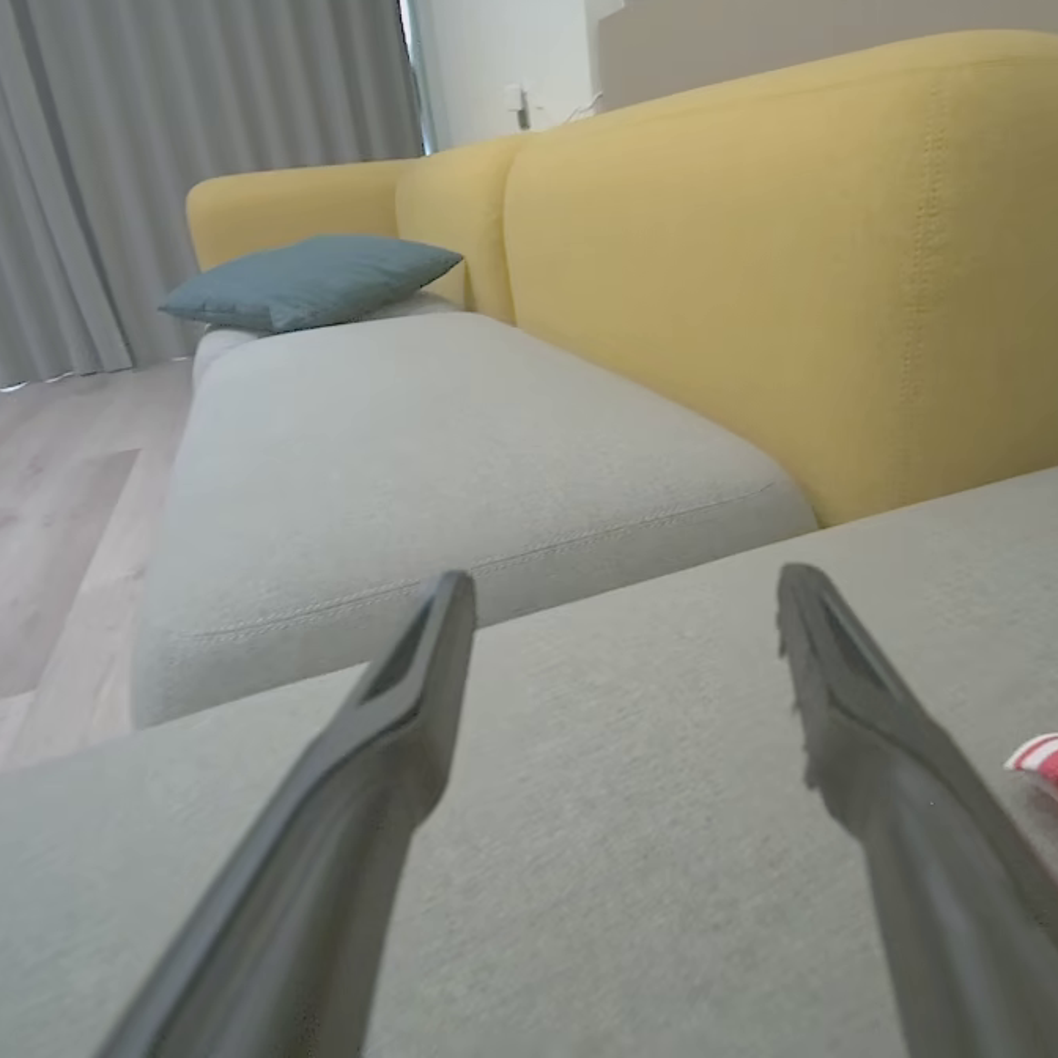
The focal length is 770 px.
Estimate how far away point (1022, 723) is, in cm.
29.4
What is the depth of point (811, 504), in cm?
72.6
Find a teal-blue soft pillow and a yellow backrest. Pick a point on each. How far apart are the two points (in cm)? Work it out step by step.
Teal-blue soft pillow: pixel (310, 284), depth ~ 150.7 cm
Yellow backrest: pixel (835, 241), depth ~ 64.2 cm
Gap across the image ~ 82.5 cm
Depth gap = 150.7 - 64.2 = 86.5 cm
Total distance = sqrt(gap across the image**2 + depth gap**2) = sqrt(82.5**2 + 86.5**2) = 119.5 cm
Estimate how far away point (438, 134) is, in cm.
312.7
